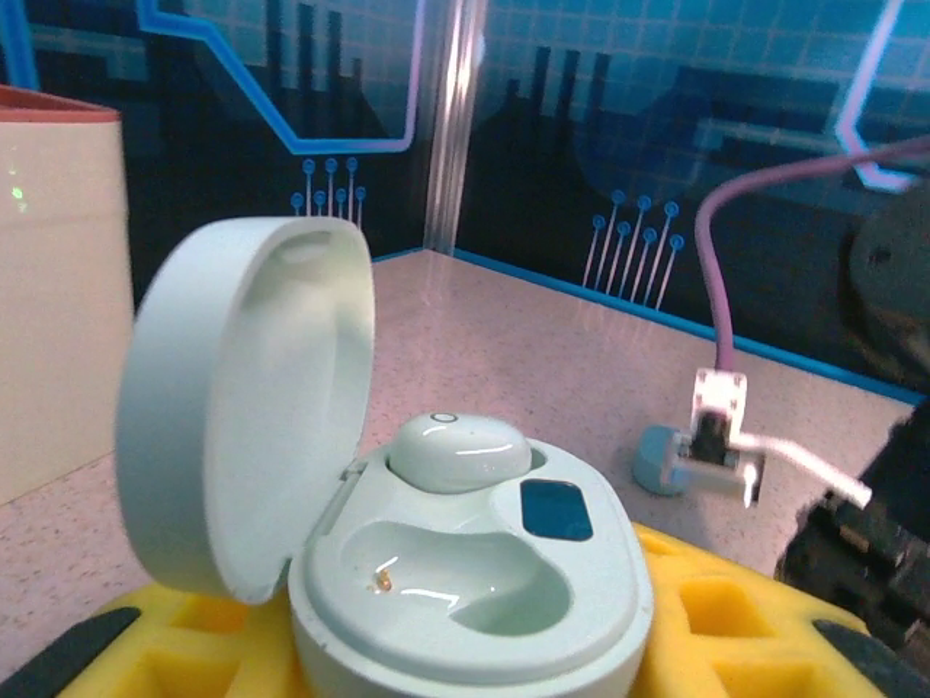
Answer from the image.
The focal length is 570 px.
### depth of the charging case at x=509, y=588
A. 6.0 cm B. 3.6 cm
A

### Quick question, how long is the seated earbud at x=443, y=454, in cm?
2.0 cm

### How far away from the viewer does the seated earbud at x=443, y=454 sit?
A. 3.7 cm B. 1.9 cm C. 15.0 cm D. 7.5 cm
D

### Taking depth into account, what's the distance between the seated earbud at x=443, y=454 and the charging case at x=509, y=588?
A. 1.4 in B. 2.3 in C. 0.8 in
C

